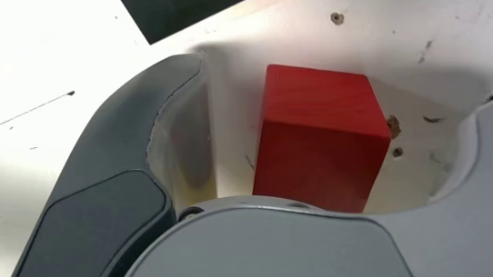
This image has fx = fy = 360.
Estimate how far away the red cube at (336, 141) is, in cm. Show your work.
Physical size ≈ 3.8 cm
Opposite edges: (260, 132), (387, 147)
Size in pixels = √((387 - 260)² + (147 - 132)²) = 128 px
Depth = focal length × physical size / size in pixels = 360 × 3.8 / 128 = 10.7 cm
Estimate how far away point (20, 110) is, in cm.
18.8
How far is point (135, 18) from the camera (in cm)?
14.7
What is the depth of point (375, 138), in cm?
10.6
